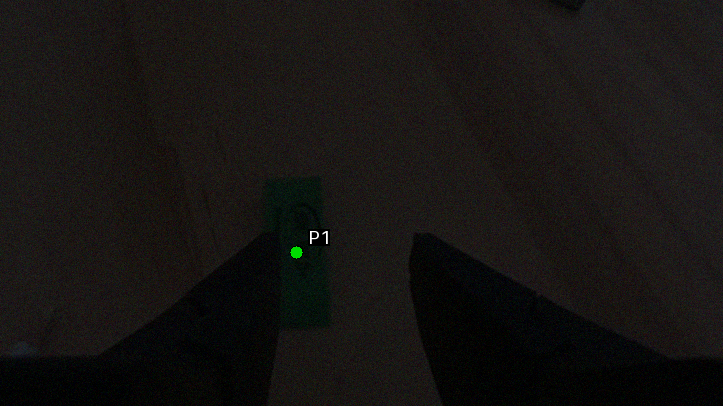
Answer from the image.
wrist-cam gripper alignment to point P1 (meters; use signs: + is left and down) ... 0.013, 0.026
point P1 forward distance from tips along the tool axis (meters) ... 0.043
